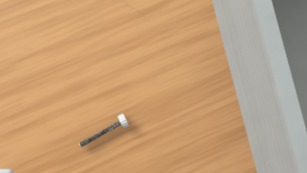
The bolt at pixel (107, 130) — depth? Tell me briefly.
Roughly 20.3cm from the viewpoint.
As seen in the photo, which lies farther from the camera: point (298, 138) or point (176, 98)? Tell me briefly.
Point (176, 98) is more distant.
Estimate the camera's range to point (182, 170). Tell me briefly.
I'd estimate 21.3cm.
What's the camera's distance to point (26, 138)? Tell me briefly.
Somewhere near 20.2cm.
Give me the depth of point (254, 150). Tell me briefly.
Estimated at 21.3cm.
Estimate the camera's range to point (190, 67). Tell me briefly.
The camera is 21.3cm from point (190, 67).
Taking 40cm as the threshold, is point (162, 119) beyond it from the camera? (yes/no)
No.
